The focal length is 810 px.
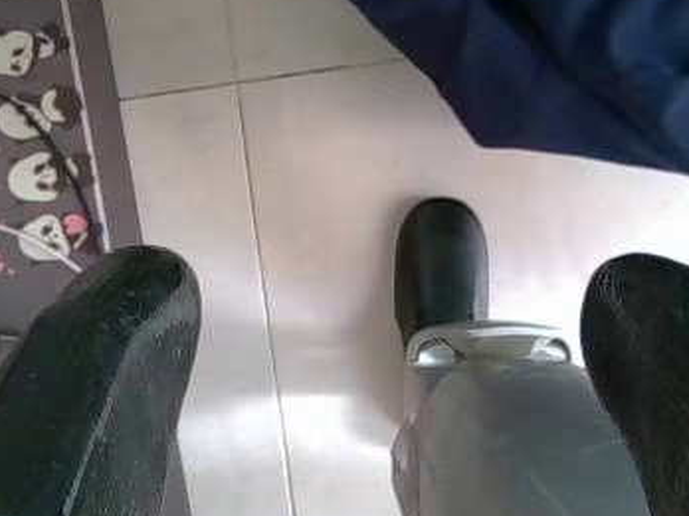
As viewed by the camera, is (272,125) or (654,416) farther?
(272,125)

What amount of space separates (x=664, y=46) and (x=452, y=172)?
346mm

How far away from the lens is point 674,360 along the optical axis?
80mm

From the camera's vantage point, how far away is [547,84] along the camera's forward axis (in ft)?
1.062

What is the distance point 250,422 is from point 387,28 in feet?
1.326

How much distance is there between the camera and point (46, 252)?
65.8cm

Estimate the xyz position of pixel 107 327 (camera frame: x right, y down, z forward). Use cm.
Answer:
(-2.2, 0.6, 7.3)

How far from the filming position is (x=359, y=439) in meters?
0.664

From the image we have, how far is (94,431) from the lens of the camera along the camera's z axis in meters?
0.064

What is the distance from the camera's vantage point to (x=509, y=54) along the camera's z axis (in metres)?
0.325

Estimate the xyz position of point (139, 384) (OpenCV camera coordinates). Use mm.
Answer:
(-19, 12, 74)

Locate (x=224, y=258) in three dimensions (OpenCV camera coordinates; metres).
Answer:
(-0.098, 0.000, 0.657)

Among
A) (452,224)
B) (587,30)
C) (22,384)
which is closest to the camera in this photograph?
(22,384)

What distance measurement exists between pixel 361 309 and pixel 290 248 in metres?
0.077

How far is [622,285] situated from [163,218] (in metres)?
0.587

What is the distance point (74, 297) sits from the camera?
80 millimetres

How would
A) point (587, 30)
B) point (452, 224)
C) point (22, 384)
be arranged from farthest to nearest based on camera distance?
point (452, 224)
point (587, 30)
point (22, 384)

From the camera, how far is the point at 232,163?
657 mm

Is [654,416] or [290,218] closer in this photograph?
[654,416]

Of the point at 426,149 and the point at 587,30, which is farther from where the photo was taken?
the point at 426,149

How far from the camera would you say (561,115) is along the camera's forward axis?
329 millimetres

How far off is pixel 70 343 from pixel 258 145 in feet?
1.955

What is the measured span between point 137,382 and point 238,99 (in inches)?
23.79
